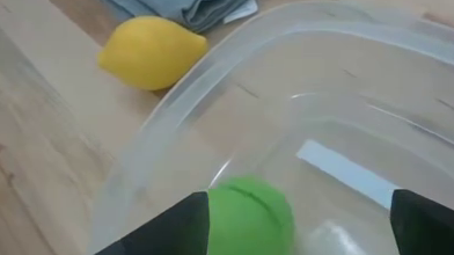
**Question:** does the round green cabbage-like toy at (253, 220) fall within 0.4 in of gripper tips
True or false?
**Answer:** False

